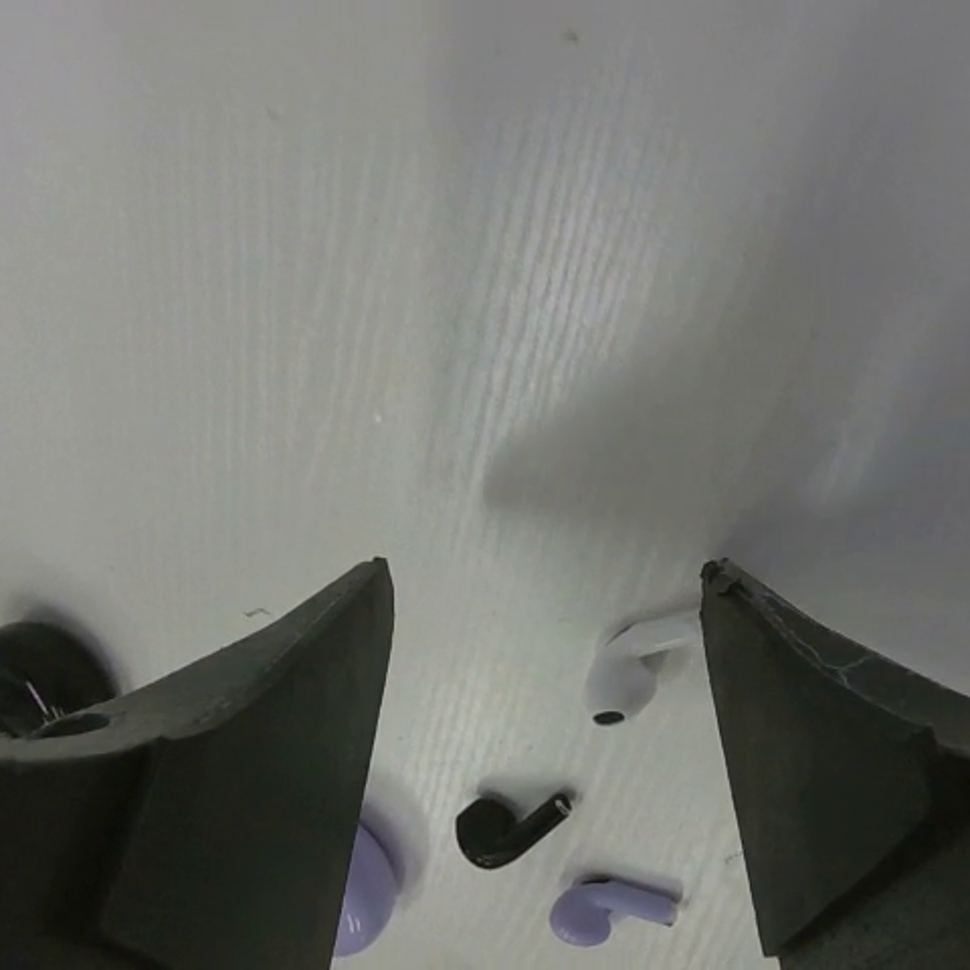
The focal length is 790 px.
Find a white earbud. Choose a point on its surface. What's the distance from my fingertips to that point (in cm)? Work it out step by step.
Where the fingertips would meet: pixel (545, 577), depth: about 14.9 cm
White earbud: pixel (621, 682), depth: about 17.0 cm
Forward = object depth - fingertip depth = 17.0 - 14.9 = 2.1 cm
Right of the fingertips: about 1.6 cm
Down from the fingertips: about 2.5 cm
Total distance = sqrt(forward^2 + right^2 + down^2) = sqrt(2.1^2 + 1.6^2 + 2.5^2) = 3.6 cm
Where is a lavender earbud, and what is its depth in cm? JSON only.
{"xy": [585, 908], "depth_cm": 19.5}
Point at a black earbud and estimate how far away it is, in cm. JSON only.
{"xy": [496, 837], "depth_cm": 19.6}
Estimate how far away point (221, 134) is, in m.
0.156
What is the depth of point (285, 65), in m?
0.145
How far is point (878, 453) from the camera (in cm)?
13.2
